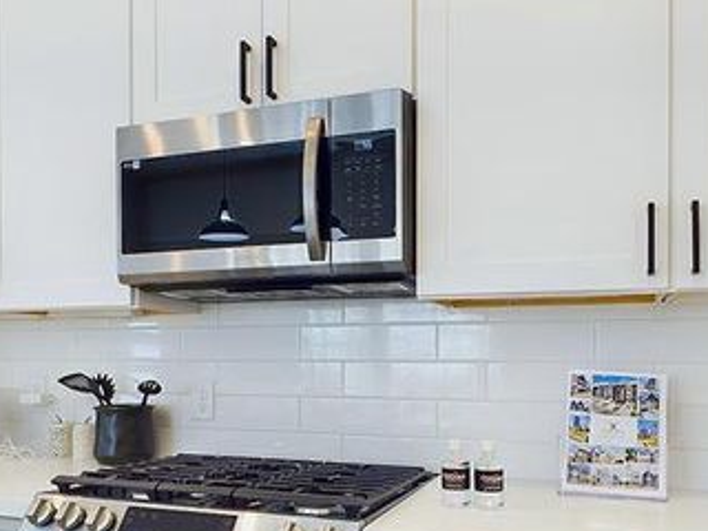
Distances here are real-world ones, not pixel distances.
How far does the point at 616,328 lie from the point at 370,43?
0.92 m

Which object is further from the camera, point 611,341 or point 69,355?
point 69,355

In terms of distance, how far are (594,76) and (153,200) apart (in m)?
1.11

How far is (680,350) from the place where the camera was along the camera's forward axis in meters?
1.98

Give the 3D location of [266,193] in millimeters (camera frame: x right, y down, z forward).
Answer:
(-213, -166, 2009)

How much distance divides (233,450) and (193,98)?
101 centimetres

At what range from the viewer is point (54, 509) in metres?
1.75

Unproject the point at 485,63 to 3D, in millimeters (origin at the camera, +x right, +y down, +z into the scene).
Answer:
(294, -445, 1888)

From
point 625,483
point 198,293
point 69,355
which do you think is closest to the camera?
point 625,483

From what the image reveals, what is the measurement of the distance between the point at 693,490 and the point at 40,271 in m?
1.84

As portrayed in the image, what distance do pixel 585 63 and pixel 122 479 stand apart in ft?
4.48

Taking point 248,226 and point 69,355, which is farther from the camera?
point 69,355

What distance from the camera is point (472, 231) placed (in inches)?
73.8

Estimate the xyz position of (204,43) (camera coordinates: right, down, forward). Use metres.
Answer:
(-0.38, -0.56, 2.16)

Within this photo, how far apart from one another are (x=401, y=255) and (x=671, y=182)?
584mm

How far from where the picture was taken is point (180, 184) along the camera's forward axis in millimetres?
2109

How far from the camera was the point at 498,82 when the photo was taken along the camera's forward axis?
6.15ft

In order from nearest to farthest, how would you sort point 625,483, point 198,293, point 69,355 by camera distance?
point 625,483
point 198,293
point 69,355

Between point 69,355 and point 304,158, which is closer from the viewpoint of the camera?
point 304,158

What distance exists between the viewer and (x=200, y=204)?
2079mm

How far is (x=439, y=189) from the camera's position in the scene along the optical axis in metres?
1.91

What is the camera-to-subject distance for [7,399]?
9.02ft

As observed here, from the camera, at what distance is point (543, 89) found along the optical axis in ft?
6.03
